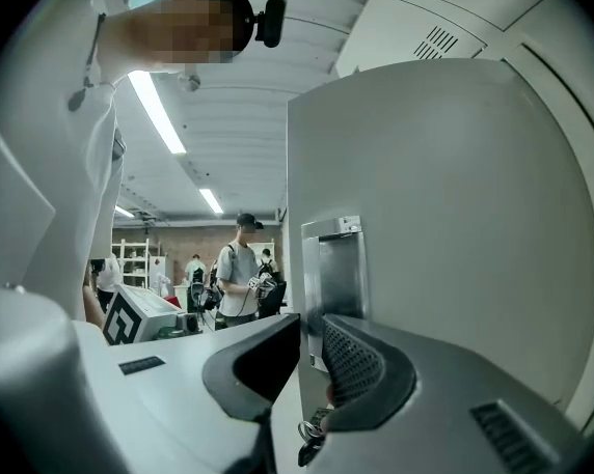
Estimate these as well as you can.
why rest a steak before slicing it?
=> Resting helps the meat hold on to its juices, so less runs out when you cut it.
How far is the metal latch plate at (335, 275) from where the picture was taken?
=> That's 0.11 m.
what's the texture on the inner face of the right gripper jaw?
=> Small raised bumps in a grid
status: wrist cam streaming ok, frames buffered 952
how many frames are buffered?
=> There are 952 frames buffered.
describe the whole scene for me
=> A gripper with two dark jaws is up close to a grey panel that has a recessed metal fitting. On the left, a person in a white top stands very near the camera with their face pixelated. Behind them is a workshop-like room with strip lights on the ceiling, shelving and several people, one wearing a dark cap and a light t-shirt.
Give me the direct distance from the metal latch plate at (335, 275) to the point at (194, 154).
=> Estimated: 2.81 m.
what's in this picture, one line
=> A wide-angle view of a gripper's dark jaws at a recessed metal fitting on a grey panel, with people in a workshop-like room behind.
